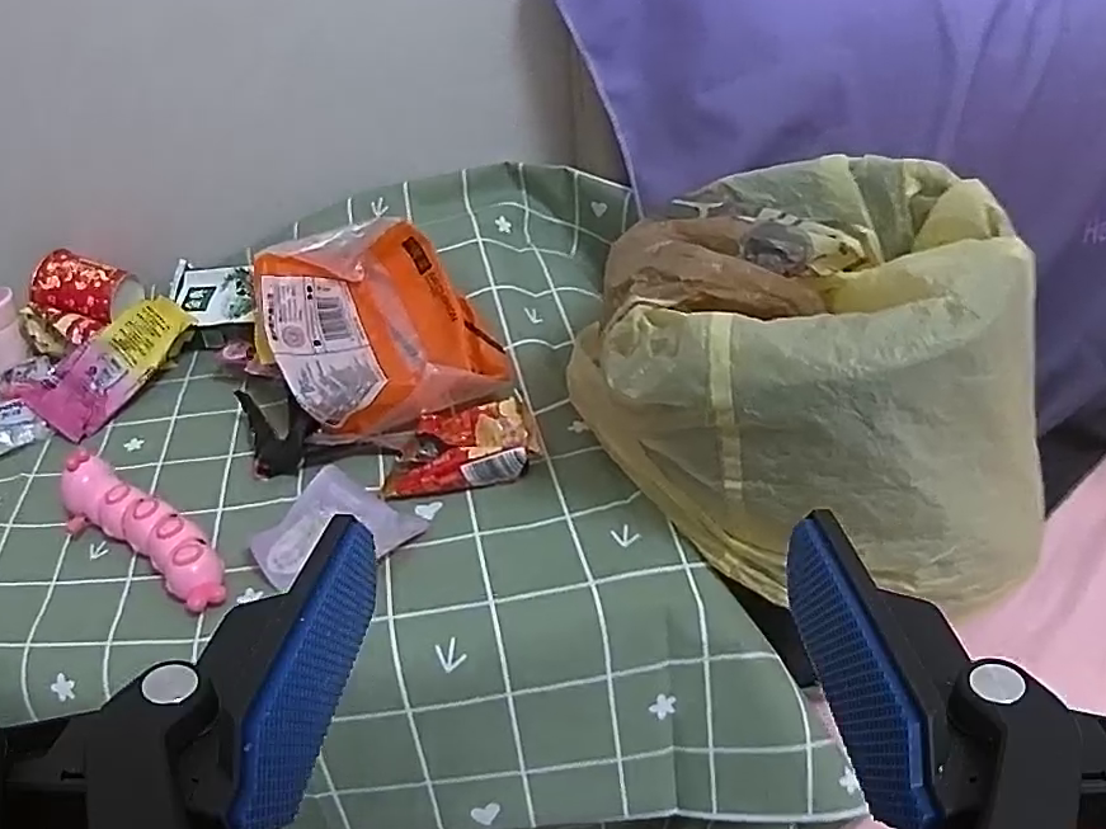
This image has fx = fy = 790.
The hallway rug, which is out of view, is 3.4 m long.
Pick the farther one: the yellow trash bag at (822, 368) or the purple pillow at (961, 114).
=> purple pillow
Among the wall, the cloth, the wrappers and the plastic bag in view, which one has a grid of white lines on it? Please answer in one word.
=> Cloth
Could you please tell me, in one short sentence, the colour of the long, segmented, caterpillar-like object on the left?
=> The caterpillar-like object is pink.
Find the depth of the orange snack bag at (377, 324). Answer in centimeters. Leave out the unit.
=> 48.7
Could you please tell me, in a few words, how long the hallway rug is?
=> 3.4 m
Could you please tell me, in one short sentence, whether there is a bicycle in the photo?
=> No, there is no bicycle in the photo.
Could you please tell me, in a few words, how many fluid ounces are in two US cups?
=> 16 US fluid ounces
